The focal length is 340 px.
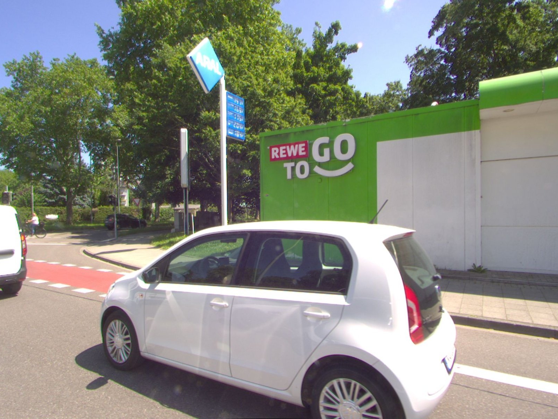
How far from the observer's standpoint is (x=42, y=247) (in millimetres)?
17180

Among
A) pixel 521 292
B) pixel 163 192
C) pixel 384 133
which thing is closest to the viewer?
pixel 521 292

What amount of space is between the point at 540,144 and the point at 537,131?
259 mm

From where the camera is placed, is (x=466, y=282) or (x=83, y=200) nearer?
(x=466, y=282)

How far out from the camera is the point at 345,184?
9356mm

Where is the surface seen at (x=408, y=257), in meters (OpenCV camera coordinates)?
(0.96, 0.34, 2.56)

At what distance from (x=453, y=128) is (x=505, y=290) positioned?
11.9ft

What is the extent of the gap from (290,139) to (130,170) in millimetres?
38352

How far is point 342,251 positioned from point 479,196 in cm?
685

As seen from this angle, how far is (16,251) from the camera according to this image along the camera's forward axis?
253 inches

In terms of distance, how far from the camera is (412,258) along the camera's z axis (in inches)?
117

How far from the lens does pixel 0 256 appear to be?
616 centimetres

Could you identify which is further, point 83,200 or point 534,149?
point 83,200

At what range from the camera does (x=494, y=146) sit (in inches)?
310

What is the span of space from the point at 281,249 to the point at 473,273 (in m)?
6.58

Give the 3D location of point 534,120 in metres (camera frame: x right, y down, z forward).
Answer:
(5.43, -1.81, 7.53)

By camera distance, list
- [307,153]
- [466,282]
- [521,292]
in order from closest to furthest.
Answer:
[521,292]
[466,282]
[307,153]

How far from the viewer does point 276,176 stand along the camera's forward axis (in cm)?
1050

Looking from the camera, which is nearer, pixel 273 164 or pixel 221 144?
pixel 273 164

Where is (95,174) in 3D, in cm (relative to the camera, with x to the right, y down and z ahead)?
(-2319, -433, 4260)

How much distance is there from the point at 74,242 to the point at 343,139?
18318 millimetres

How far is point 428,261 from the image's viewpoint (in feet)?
9.01

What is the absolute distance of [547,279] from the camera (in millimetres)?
7034
